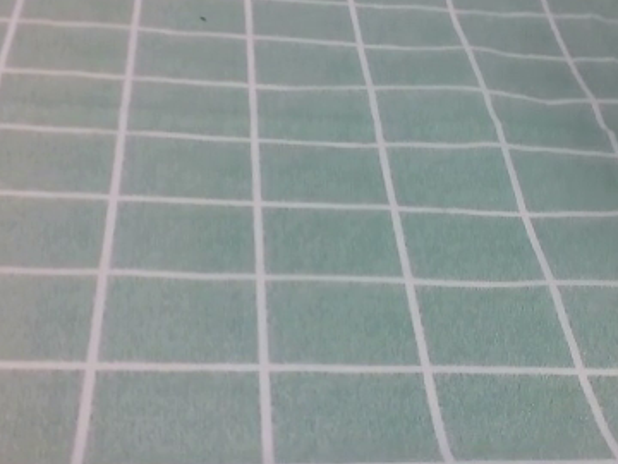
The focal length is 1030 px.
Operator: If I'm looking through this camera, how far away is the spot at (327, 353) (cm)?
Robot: 28.5 cm
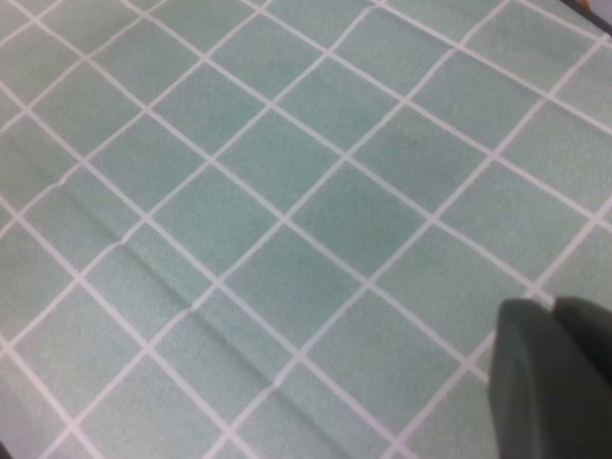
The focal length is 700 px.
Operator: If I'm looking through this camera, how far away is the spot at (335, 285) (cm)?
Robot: 28.2 cm
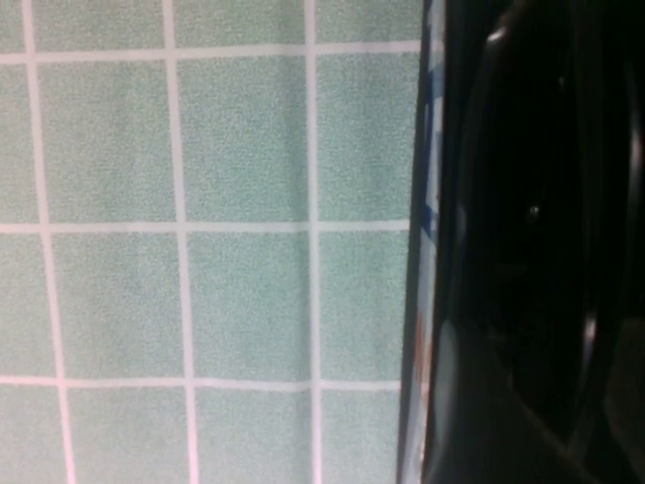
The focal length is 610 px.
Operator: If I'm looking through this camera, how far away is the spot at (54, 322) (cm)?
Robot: 18.6 cm
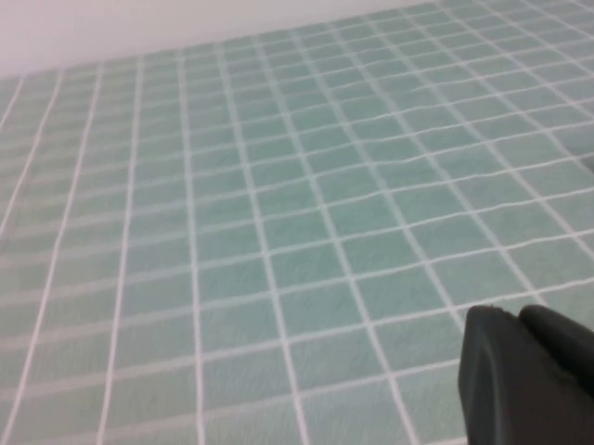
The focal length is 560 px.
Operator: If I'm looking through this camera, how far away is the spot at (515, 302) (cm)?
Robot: 29.4 cm
